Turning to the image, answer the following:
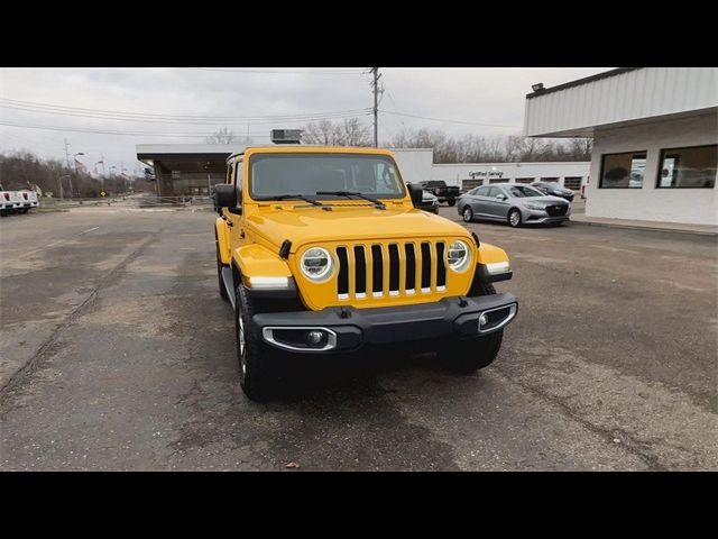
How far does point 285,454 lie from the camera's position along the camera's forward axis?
288 centimetres

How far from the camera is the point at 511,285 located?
7.43m

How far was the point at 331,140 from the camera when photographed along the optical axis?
204 feet

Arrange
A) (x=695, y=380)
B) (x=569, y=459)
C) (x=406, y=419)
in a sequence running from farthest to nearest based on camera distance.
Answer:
(x=695, y=380) > (x=406, y=419) > (x=569, y=459)

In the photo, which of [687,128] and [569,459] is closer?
[569,459]

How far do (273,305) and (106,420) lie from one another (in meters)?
1.47

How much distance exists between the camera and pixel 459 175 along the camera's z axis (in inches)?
2013

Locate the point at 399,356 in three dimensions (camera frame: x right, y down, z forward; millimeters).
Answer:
(276, 586, 3123)

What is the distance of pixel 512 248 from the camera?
11.1 meters

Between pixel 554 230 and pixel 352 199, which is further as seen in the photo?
pixel 554 230

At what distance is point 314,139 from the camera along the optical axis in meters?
66.6

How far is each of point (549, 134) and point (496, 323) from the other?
1710 centimetres

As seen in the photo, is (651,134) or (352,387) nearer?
(352,387)

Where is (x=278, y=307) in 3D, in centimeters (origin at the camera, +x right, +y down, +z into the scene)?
(-55, 26, 315)

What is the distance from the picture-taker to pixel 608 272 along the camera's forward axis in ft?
27.1

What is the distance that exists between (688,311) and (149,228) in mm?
17944

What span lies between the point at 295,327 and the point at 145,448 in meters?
1.24

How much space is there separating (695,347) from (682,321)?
93 cm

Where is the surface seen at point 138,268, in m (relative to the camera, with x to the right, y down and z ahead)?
(-4.45, -0.01, 9.36)

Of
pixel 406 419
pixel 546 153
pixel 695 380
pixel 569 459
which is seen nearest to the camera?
pixel 569 459

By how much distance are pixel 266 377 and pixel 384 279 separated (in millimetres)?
1087

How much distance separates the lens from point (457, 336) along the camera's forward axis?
3.16 metres

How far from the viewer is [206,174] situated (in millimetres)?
50438
